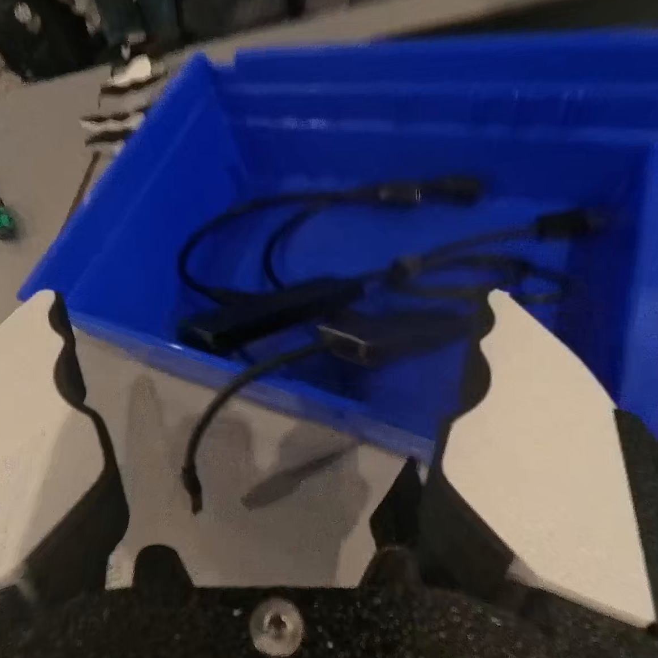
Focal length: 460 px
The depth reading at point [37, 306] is 10.1 centimeters.
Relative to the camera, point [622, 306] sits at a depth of 22.9 centimeters.
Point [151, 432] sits 28.3 centimeters from the camera.
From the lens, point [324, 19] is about 47.3 centimeters away.
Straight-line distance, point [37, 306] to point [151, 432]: 20.1 centimeters.
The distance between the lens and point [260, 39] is 47.9 centimeters.
